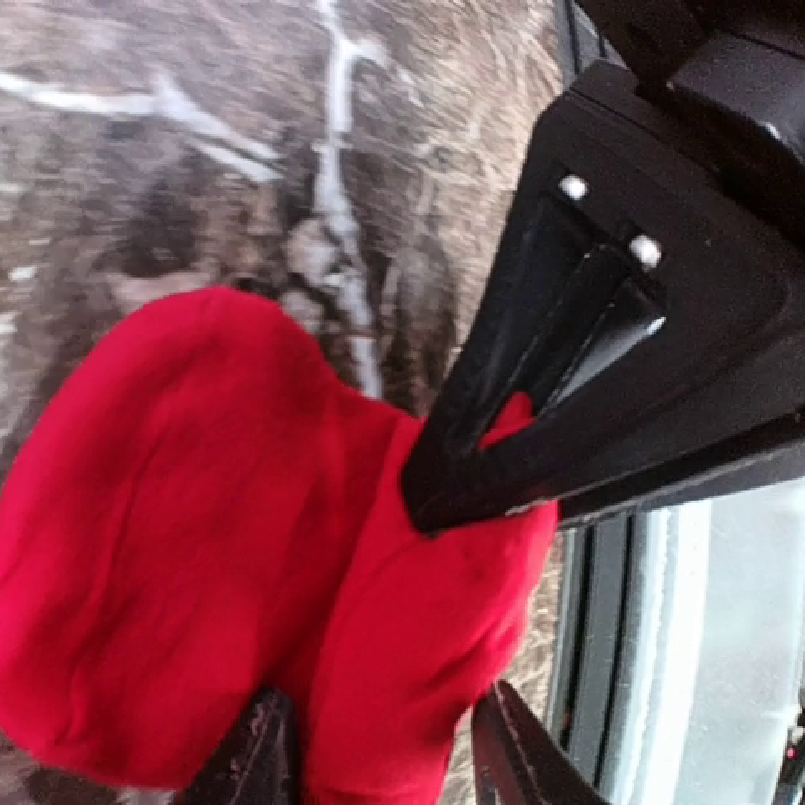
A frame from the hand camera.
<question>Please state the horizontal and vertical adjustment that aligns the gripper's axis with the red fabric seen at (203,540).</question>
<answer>2.9 cm to the left, then 2.8 cm up.</answer>
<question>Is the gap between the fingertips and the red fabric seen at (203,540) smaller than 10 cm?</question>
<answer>Yes.</answer>
